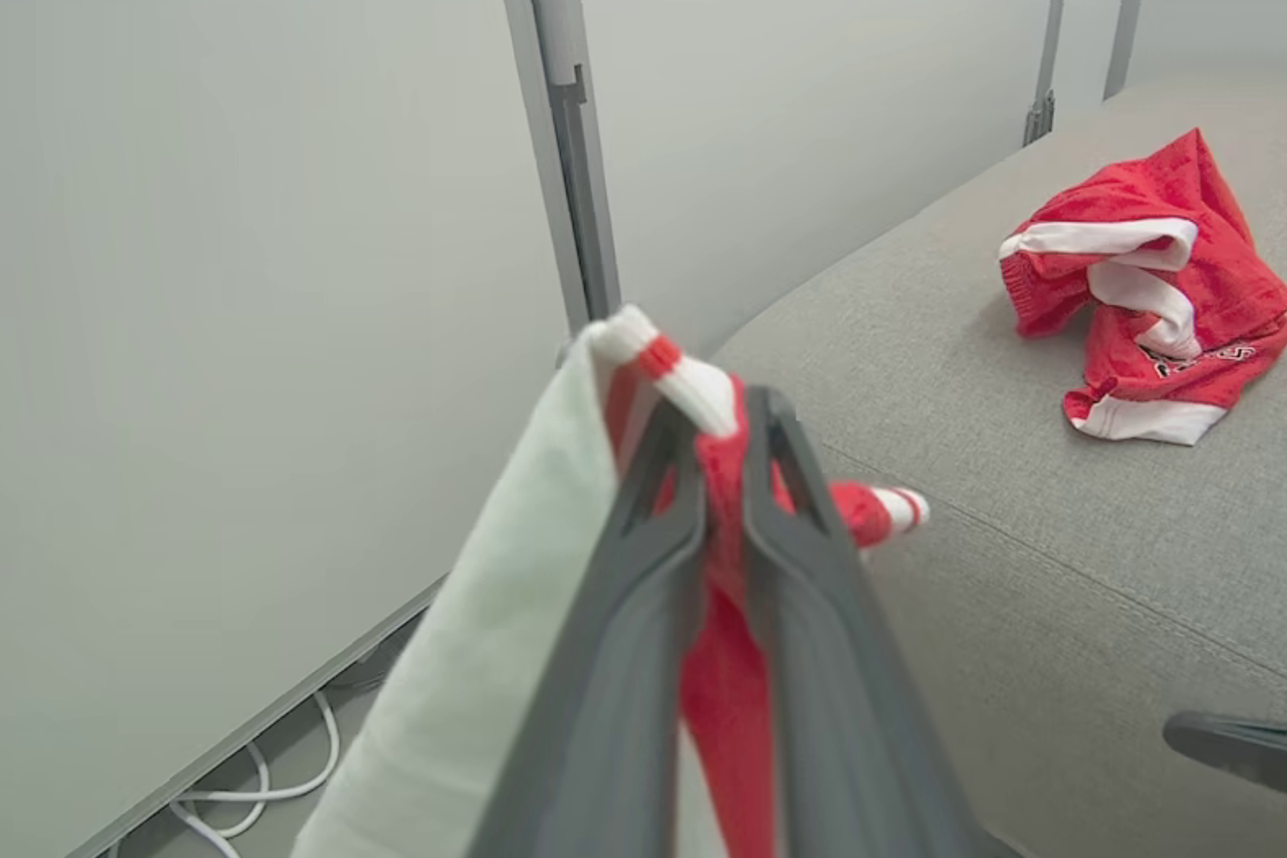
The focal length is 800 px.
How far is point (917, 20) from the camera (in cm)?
111.0
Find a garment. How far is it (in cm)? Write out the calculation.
Pixel: (1131, 245)
Endpoints: (1081, 184), (1218, 419)
Apparent size = sqrt((1218 - 1081)**2 + (419 - 184)**2) = 272 px
Physical size ~ 15.7 cm
Depth = focal length * physical size / apparent size = 800 * 15.7 / 272 = 46.2 cm
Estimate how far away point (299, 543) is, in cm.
64.8
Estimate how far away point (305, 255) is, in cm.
58.0
